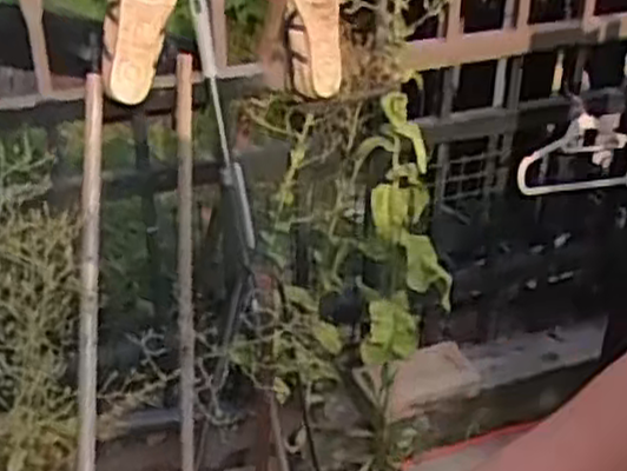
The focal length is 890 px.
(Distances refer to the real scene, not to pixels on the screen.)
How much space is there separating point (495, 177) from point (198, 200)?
0.796m

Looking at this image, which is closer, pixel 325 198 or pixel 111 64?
pixel 111 64

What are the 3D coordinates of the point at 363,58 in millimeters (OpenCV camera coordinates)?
(89, -316, 1587)

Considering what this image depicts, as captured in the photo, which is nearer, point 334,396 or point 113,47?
point 113,47

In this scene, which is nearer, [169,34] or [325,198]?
[169,34]

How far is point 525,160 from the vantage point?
1838 millimetres

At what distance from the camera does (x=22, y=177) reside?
1275 mm

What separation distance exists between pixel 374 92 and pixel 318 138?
135 mm

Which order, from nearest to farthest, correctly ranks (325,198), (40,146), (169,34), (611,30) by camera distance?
(40,146), (169,34), (325,198), (611,30)

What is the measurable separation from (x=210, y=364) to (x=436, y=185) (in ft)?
2.500

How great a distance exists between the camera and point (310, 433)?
183.0 cm

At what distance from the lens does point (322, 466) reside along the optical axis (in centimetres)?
186.4

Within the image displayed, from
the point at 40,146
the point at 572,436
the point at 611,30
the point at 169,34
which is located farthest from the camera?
the point at 611,30

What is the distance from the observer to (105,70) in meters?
1.365

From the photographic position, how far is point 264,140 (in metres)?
1.629

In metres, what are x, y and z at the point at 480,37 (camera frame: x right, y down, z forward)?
(0.346, -0.414, 1.874)

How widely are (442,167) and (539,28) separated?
0.343m

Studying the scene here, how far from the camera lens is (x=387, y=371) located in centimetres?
172.3

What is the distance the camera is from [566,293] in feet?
7.585

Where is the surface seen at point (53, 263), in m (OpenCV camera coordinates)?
(-0.380, 0.041, 1.278)

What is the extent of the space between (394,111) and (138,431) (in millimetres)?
797

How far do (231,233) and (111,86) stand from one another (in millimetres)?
330

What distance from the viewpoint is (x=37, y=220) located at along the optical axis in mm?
1237
